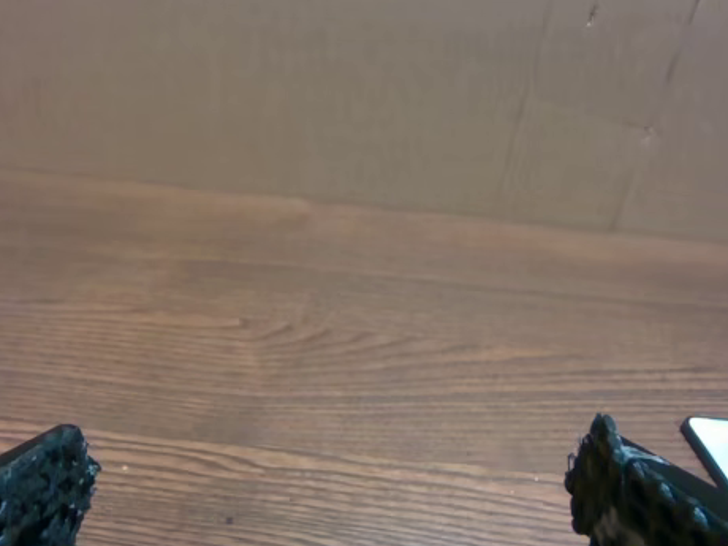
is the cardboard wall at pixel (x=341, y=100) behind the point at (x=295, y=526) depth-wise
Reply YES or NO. YES.
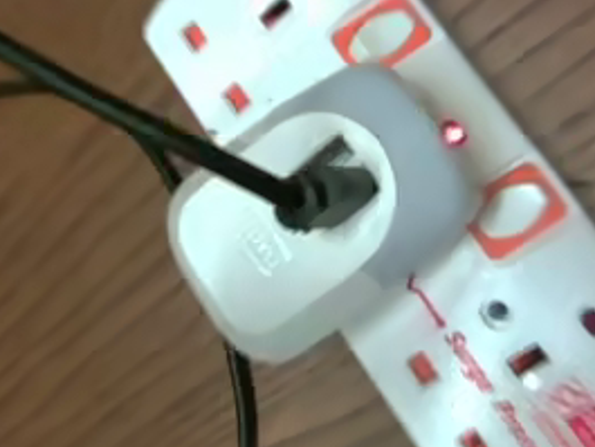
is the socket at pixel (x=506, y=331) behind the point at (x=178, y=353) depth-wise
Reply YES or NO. NO.
